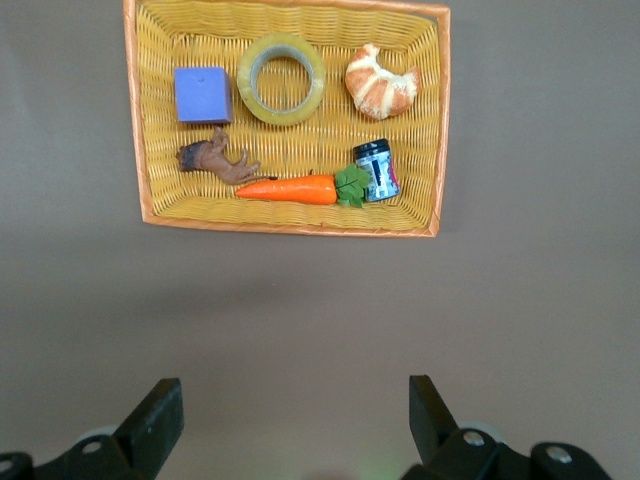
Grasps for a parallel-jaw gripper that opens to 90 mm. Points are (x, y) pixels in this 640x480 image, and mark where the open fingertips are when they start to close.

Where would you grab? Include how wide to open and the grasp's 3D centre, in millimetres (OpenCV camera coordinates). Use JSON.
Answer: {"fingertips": [[174, 93], [239, 104]], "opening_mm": 85, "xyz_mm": [-151, -187, 504]}

